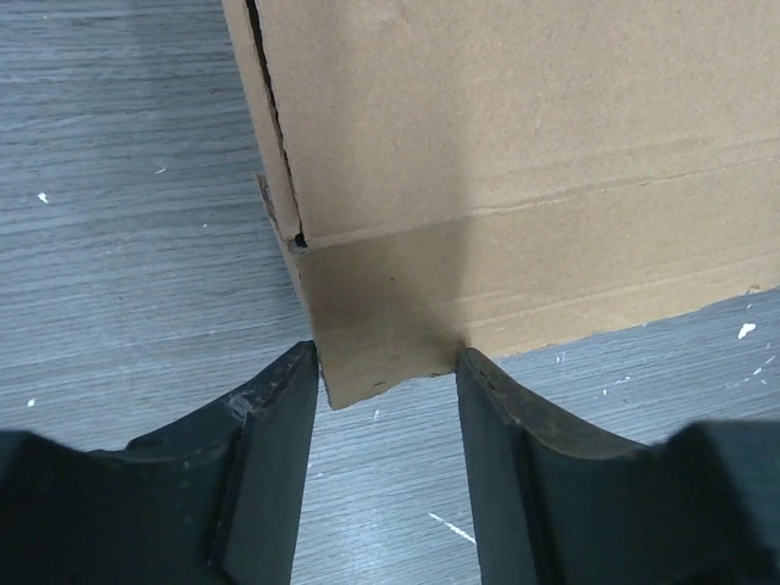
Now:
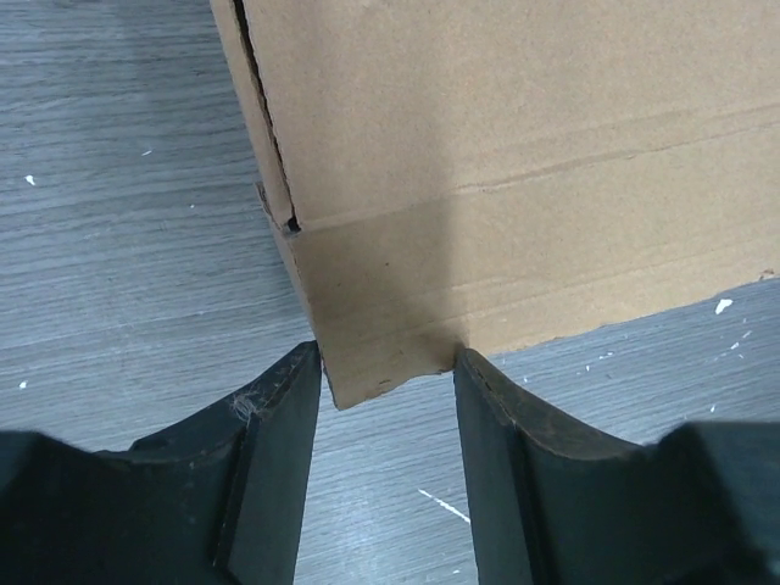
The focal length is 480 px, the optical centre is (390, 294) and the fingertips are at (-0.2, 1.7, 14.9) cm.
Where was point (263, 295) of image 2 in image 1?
[275, 315]
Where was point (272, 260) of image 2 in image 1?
[284, 280]
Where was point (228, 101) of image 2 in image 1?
[244, 120]
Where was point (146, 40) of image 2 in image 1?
[162, 58]
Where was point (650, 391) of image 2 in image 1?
[667, 417]
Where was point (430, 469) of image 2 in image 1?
[441, 493]
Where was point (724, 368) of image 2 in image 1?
[746, 394]
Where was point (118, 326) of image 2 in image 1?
[128, 344]
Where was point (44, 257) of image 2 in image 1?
[55, 275]
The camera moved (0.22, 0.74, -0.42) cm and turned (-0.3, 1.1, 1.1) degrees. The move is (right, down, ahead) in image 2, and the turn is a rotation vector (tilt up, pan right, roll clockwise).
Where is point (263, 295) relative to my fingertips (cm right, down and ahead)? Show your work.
Match in image 1: (275, 315)
Lens distortion: small
Corrected for the turn = (275, 315) rotated by (0.3, -1.1, -1.1) degrees = (266, 315)
Parallax in y = 315 - 295 = 20 px
Pixels from centre = 315 - 294 = 21 px
Depth = (focal length · move down - pixels from centre · move ahead) / parallax = (480 · 0.74 - 21 · (-0.42)) / 20 = (355.2 - (-8.82)) / 20 = 364.02 / 20 = 18.2 cm
Right of the camera = (x - centre x) · depth / focal length = (263 - 390) · 18.2 / 480 = -4.8 cm
Down from the camera = (y - centre y) · depth / focal length = (295 - 294) · 18.2 / 480 = 0.0 cm
Offset = (right, down, depth) - fingertips = (-4.8, 0.0, 18.2) - (-0.2, 1.7, 14.9) = (-4.6, -1.7, 3.3) cm
Between the fingers? no
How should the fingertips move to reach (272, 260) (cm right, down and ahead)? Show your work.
Match in image 1: (284, 280)
Lens distortion: small
Corrected for the turn = (284, 280) rotated by (0.3, -1.1, -1.1) degrees = (274, 280)
Parallax in y = 280 - 260 = 20 px
Pixels from centre = 280 - 294 = -14 px
Depth = (focal length · move down - pixels from centre · move ahead) / parallax = (480 · 0.74 - (-14) · (-0.42)) / 20 = (355.2 - 5.88) / 20 = 349.32 / 20 = 17.5 cm
Right of the camera = (x - centre x) · depth / focal length = (272 - 390) · 17.5 / 480 = -4.3 cm
Down from the camera = (y - centre y) · depth / focal length = (260 - 294) · 17.5 / 480 = -1.2 cm
Offset = (right, down, depth) - fingertips = (-4.3, -1.2, 17.5) - (-0.2, 1.7, 14.9) = (-4.1, -2.9, 2.6) cm
Between the fingers? no
